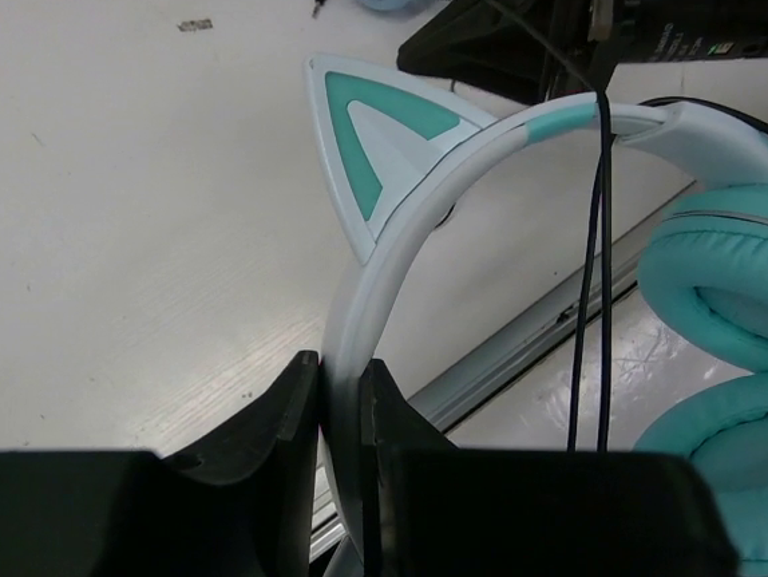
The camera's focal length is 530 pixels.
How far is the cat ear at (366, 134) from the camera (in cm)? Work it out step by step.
Real span ≈ 3.5 cm
Opposite edges: (307, 80), (419, 182)
Apparent span = √((419 - 307)² + (182 - 80)²) = 151 px
Depth = focal length · real span / apparent span = 530 · 3.5 / 151 = 12.3 cm
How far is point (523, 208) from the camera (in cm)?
46.8
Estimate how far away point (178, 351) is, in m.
0.45
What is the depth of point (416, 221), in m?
0.12
